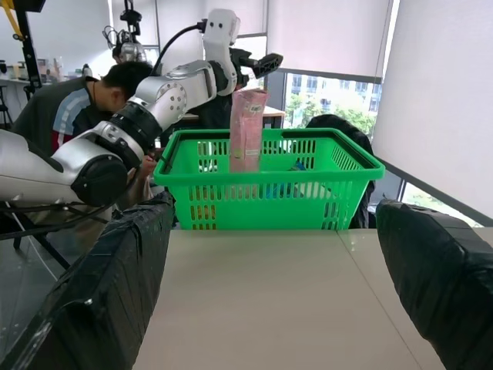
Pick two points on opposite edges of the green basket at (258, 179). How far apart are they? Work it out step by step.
Actual span ≈ 37.0 cm
Endpoints: (155, 179), (376, 179)
Apparent span = 376 - 155 = 221 px
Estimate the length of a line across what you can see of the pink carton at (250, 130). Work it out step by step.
Actual span ≈ 5.6 cm
Endpoints: (230, 129), (261, 132)
Apparent span = √((261 - 230)² + (132 - 129)²) = 31 px
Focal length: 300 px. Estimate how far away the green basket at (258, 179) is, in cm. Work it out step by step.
Distance from the camera = focal length · actual span / apparent span = 300 · 37.0 / 221 = 50.2 cm
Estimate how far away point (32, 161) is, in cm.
29.2
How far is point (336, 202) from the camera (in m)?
0.55
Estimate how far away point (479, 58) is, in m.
0.78
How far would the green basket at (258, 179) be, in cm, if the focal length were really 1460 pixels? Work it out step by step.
Distance from the camera = focal length · actual span / apparent span = 1460 · 37.0 / 221 = 244.4 cm
